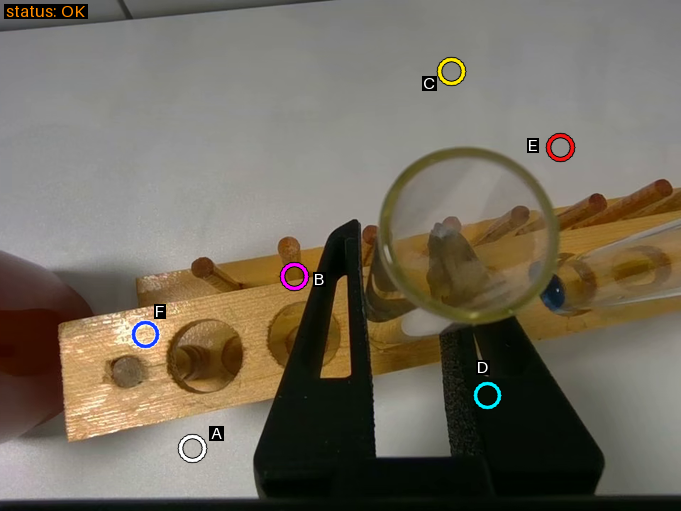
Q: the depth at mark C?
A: ~0.267 m
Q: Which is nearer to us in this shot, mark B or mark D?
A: mark D
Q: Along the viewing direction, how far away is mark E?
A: ~0.258 m
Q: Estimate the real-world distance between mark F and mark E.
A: ~0.236 m
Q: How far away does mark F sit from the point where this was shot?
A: ~0.140 m
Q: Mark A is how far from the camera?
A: ~0.216 m
